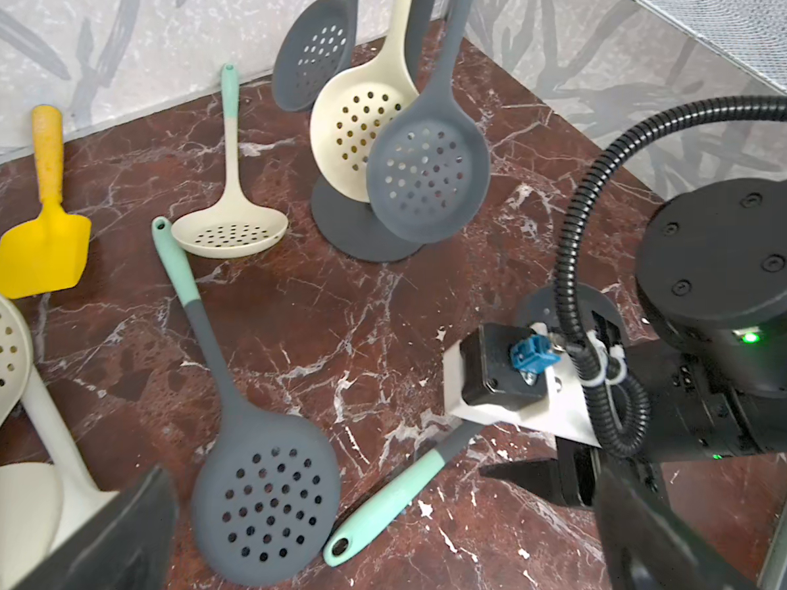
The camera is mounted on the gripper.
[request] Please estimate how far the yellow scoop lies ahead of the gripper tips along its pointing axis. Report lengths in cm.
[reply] about 26.5 centimetres
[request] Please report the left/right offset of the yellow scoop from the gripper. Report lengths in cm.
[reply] left: 29.3 centimetres
